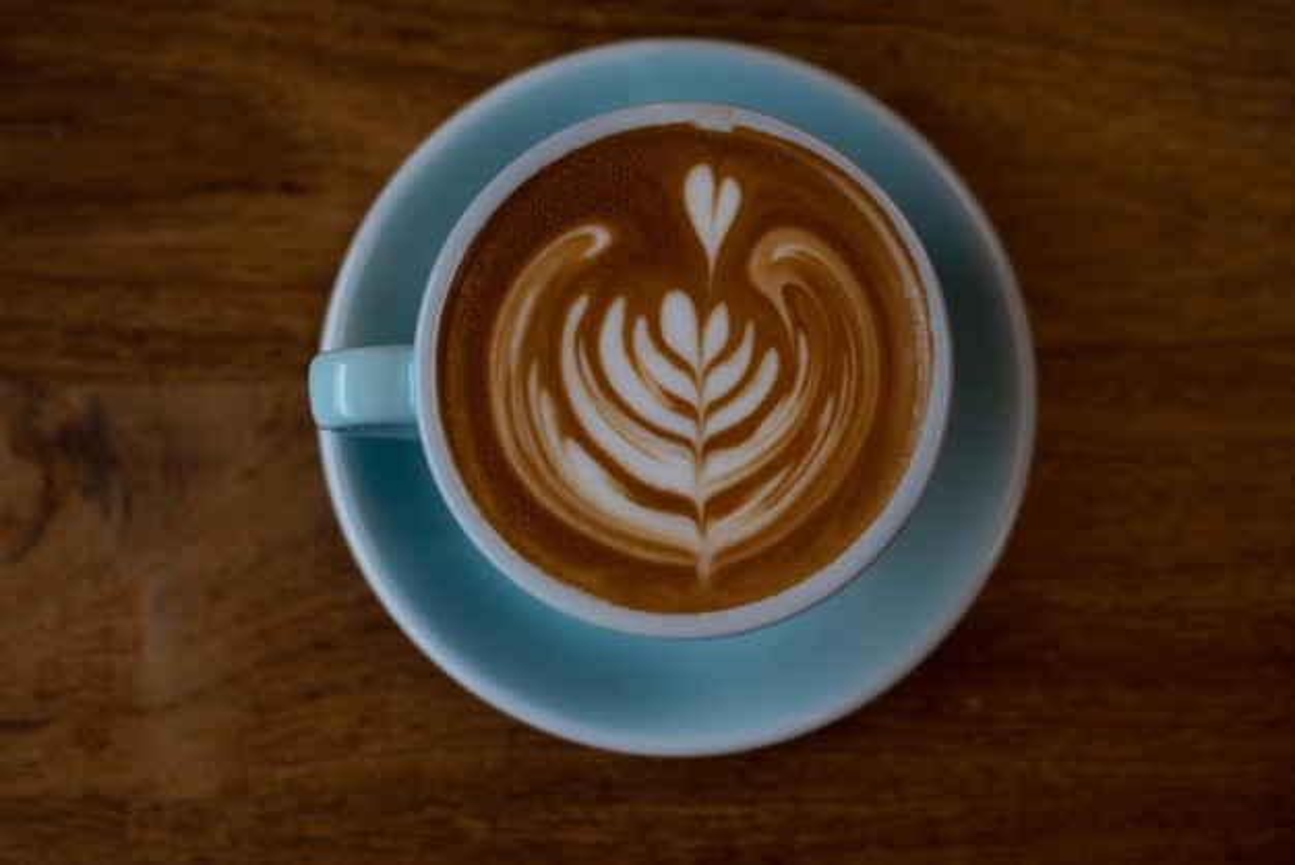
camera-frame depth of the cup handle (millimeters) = 356
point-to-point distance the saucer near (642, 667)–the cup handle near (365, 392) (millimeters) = 86
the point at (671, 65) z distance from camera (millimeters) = 389
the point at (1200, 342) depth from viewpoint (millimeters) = 410
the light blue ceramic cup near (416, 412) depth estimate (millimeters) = 359
